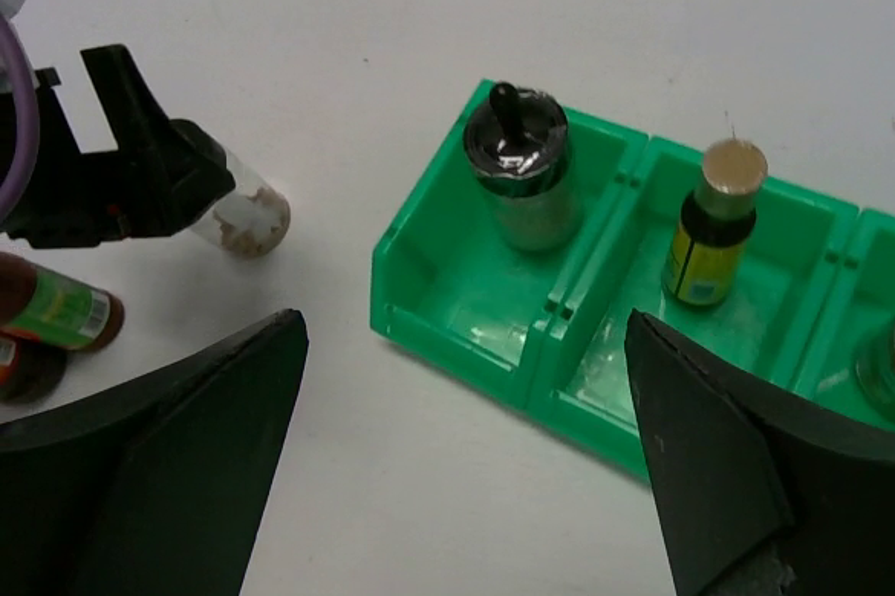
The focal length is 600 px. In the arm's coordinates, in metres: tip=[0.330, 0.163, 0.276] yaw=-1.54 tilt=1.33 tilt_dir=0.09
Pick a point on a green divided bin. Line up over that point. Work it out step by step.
Green divided bin: pixel (759, 330)
Where the gripper would land: (569, 453)
Offset right in the image ~ 0.124 m
Offset up in the image ~ 0.071 m
Image right, in the arm's axes = (cos(yaw), sin(yaw)) = (cos(-1.54), sin(-1.54)) = (0.031, -1.000)
Image up, in the arm's axes = (-sin(yaw), cos(yaw)) = (1.000, 0.031)
Move = offset right * image right + offset up * image up = 0.124 * (0.031, -1.000) + 0.071 * (1.000, 0.031) = (0.075, -0.122) m
Goal = tip + move = (0.330, 0.163) + (0.075, -0.122) = (0.405, 0.041) m
Distance to move = sqrt(0.075**2 + (-0.122)**2) = 0.143 m
Lined up to begin with (within 0.02 m)? 0.143 >= 0.02, so no
